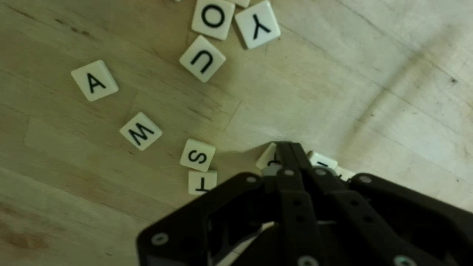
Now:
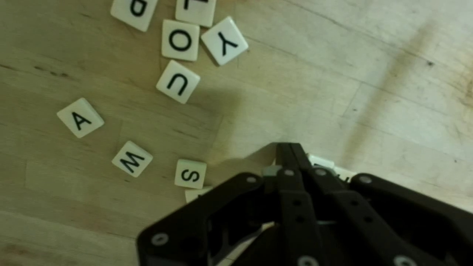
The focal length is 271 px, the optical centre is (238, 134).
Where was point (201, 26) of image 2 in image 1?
[236, 5]
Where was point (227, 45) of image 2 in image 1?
[259, 29]
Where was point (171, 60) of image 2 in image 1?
[200, 35]
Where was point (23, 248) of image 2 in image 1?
[11, 206]
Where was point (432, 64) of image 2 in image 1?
[455, 81]
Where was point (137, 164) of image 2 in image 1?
[145, 138]
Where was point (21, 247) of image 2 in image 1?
[9, 205]
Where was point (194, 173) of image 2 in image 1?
[201, 155]
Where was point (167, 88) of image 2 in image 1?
[191, 63]
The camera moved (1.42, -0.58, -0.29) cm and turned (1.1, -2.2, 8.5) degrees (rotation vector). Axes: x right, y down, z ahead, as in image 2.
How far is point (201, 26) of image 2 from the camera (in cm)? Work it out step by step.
Match in image 1: (236, 5)
Lens distortion: small
Corrected for the turn = (236, 5) rotated by (-1.1, 2.2, -8.5) degrees = (228, 12)
Shift in x = 228 − 201 = 27 px
Pixels from centre = 228 − 238 = -10 px
Depth = (focal length × move right − pixels from centre × move ahead) / shift = (271 × 1.42 − (-10) × (-0.29)) / 27 = (384.82 − 2.9) / 27 = 381.92 / 27 = 14.1 cm
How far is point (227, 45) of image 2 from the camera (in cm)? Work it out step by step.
Match in image 1: (259, 29)
Lens distortion: small
Corrected for the turn = (259, 29) rotated by (-1.1, 2.2, -8.5) degrees = (254, 32)
Shift in x = 254 − 227 = 27 px
Pixels from centre = 254 − 238 = 16 px
Depth = (focal length × move right − pixels from centre × move ahead) / shift = (271 × 1.42 − 16 × (-0.29)) / 27 = (384.82 − (-4.64)) / 27 = 389.46 / 27 = 14.4 cm
